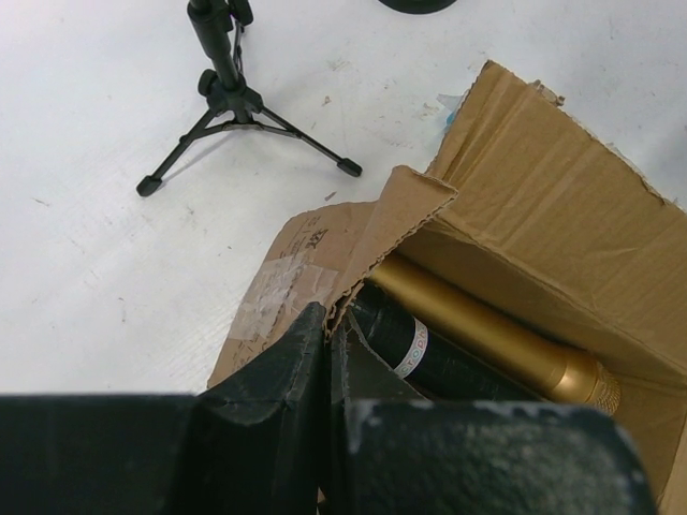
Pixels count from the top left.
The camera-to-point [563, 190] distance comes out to 0.201 m.
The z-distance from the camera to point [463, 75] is 0.445 m.
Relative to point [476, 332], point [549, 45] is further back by 0.170 m.
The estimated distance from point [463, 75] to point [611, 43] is 0.155 m.
